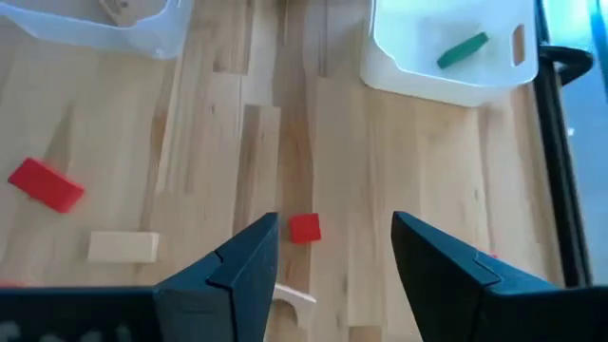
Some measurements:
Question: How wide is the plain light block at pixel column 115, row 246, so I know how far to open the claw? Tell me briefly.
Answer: Approximately 30 millimeters.

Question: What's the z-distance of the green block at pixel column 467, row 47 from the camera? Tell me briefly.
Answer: Estimated at 414 millimeters.

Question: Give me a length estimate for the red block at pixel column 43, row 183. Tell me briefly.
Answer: 65 millimeters, roughly.

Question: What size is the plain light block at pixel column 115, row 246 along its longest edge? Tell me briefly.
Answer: Estimated 64 millimeters.

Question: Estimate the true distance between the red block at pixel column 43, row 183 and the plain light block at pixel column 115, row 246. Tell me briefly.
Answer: Straight line: 99 millimeters.

